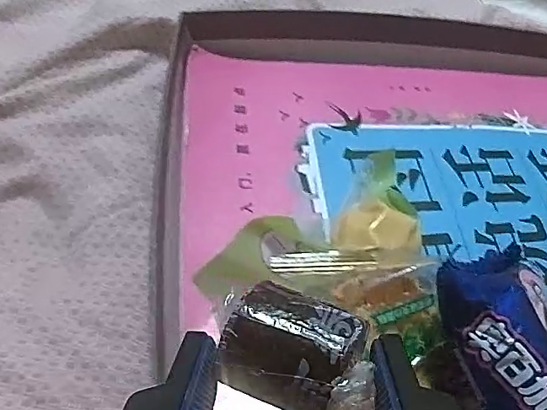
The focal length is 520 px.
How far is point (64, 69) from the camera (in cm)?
24.3
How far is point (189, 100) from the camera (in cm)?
23.8
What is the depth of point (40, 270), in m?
0.182
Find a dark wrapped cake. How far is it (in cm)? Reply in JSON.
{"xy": [292, 341], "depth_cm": 10.8}
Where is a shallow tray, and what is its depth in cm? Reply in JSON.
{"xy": [174, 159], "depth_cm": 20.5}
